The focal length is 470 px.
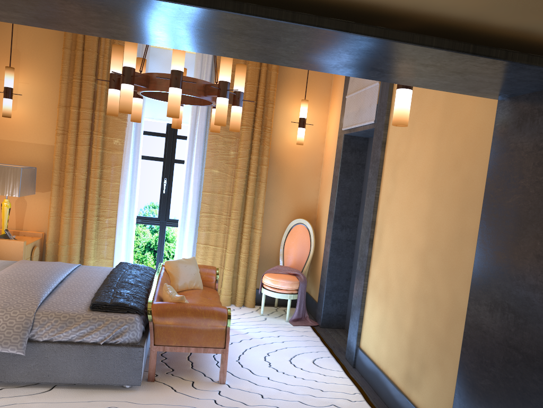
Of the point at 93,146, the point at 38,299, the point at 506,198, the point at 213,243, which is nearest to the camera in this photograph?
the point at 506,198

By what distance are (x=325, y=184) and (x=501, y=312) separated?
3.75 metres

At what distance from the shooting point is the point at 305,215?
5962 mm

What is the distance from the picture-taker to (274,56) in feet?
6.31

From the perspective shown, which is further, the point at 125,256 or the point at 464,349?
the point at 125,256

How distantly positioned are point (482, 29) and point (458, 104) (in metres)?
1.49

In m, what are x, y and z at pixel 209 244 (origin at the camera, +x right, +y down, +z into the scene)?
(-0.75, 0.36, 5.66)

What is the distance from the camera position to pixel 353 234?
5.24 m

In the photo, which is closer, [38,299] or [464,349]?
[464,349]

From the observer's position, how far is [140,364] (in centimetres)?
331

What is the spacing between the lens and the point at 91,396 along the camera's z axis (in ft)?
10.4

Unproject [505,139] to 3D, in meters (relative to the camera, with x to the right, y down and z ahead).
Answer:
(1.09, -0.34, 2.20)

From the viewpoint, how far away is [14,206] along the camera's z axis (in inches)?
211

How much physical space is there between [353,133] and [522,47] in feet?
10.4

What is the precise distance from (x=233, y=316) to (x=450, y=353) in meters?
2.90

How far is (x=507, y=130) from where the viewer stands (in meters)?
2.19

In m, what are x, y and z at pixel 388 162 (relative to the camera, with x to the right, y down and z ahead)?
(0.99, -0.43, 4.00)

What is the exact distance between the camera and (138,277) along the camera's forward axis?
4182mm

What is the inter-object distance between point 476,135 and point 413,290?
1.17 m

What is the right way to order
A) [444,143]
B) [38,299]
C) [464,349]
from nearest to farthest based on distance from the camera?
[464,349] < [444,143] < [38,299]

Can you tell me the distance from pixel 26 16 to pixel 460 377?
8.21ft

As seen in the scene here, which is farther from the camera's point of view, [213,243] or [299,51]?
[213,243]

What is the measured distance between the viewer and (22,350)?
308cm
